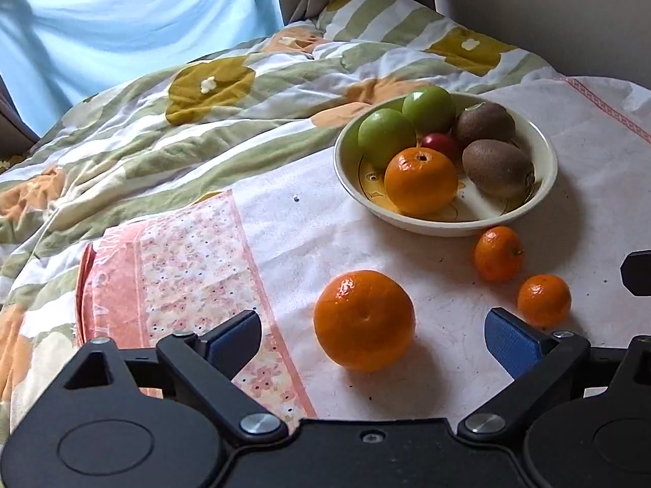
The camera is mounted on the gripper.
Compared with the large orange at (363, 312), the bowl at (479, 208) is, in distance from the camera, farther.
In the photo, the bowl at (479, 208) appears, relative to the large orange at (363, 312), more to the right.
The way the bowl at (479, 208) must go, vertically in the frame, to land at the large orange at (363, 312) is down.
